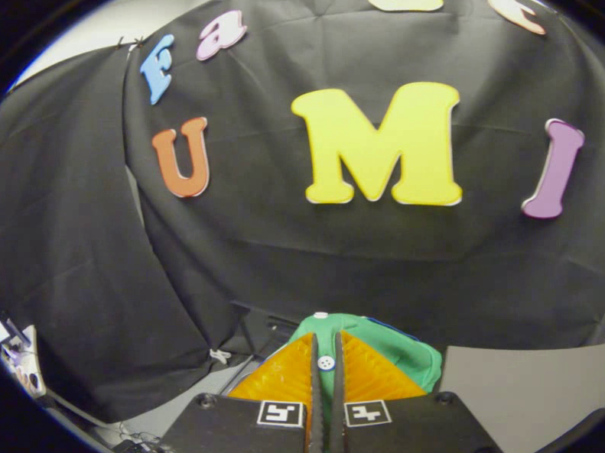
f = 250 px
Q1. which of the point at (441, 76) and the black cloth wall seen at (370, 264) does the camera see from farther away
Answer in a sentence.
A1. Between the point at (441, 76) and the black cloth wall seen at (370, 264), the more distant from the lens is the black cloth wall seen at (370, 264).

